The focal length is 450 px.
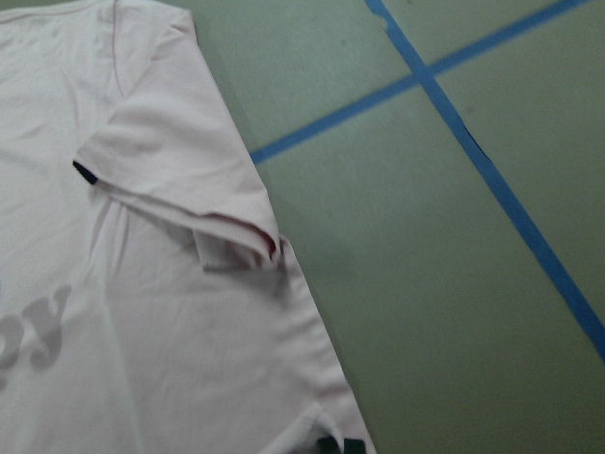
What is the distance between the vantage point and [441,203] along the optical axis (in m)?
0.260

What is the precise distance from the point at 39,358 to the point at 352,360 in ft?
0.616

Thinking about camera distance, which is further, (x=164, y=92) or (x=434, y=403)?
(x=164, y=92)

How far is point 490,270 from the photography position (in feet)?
0.797

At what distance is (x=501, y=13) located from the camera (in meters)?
0.296

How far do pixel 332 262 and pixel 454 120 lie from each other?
117 mm

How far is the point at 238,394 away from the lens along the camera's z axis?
0.799 ft

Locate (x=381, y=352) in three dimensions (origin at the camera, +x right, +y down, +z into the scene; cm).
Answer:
(4.2, 6.7, 23.9)

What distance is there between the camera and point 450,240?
0.827ft

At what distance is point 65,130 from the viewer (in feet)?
1.080

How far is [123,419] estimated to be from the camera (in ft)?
0.816

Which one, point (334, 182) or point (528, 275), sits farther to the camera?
point (334, 182)

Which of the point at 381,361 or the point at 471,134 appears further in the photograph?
the point at 471,134

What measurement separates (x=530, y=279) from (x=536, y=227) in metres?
0.030

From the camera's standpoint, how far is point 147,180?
0.298m

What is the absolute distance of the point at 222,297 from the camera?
26.3 cm

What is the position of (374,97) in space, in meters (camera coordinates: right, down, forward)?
(0.047, -0.085, 0.292)

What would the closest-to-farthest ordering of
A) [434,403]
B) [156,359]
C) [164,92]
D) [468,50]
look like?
1. [434,403]
2. [156,359]
3. [468,50]
4. [164,92]

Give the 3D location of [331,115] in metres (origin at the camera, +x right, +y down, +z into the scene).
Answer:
(0.019, -0.074, 0.293)

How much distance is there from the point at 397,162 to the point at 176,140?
0.490 feet

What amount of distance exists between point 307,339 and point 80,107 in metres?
0.244

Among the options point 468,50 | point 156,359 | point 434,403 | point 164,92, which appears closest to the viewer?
point 434,403

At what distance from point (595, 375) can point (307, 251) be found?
160 mm
